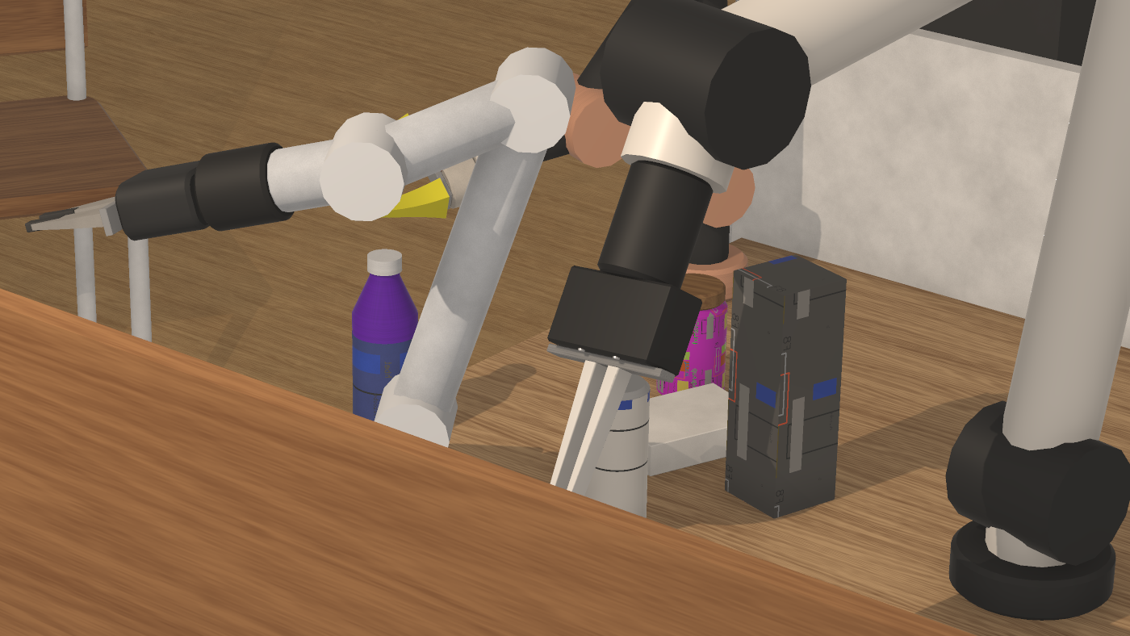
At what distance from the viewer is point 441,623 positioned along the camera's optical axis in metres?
1.771

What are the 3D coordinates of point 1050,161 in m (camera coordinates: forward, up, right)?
(2.959, 0.148, 0.459)

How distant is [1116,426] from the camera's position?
2800 millimetres

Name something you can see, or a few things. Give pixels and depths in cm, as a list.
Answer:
- box (784, 385): 257.2 cm

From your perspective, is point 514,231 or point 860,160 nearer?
point 514,231

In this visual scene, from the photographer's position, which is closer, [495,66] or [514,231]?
[514,231]

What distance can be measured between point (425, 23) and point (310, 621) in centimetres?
479.8

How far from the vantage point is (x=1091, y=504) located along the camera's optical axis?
244.2cm

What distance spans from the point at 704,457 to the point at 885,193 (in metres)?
0.490

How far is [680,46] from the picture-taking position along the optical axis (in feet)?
6.982

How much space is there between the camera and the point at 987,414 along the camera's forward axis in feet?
8.150

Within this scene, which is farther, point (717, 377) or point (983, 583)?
point (717, 377)

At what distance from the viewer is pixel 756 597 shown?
1.617m

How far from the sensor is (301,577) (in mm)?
1834

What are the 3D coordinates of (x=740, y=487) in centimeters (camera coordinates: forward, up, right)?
(264.4, -14.3, 14.8)

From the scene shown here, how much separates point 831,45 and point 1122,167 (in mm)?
321

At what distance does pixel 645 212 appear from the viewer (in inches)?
83.88

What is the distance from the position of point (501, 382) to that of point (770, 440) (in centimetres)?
35.9
